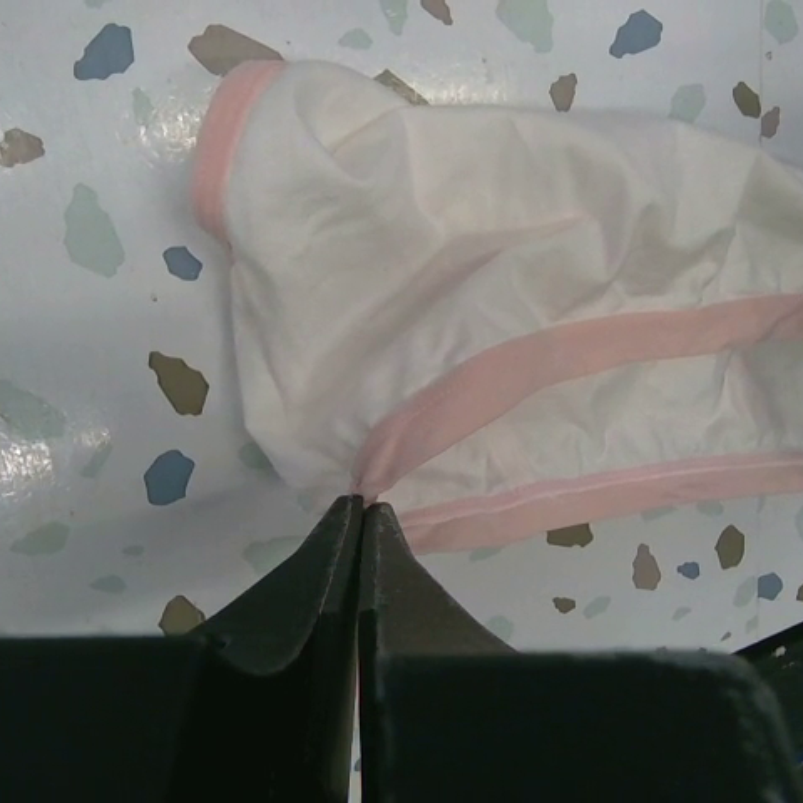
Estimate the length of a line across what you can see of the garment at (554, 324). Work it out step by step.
Real span: about 12.9 cm
Opposite edges: (519, 537), (589, 113)
Span in the image = sqrt((589 - 519)^2 + (537 - 113)^2) = 430 px
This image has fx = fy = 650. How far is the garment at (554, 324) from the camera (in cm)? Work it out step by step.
Distance = focal length * real span / span in the image = 650 * 12.9 / 430 = 19.5 cm
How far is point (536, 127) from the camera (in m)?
0.179
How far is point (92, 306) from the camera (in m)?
0.159
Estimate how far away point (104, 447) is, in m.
0.167
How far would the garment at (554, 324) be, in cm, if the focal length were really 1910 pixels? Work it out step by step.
Distance = focal length * real span / span in the image = 1910 * 12.9 / 430 = 57.3 cm
